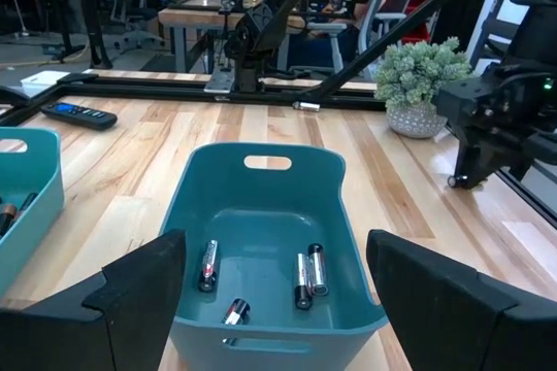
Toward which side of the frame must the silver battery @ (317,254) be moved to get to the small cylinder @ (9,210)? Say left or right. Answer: left
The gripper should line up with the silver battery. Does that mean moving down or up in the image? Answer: down
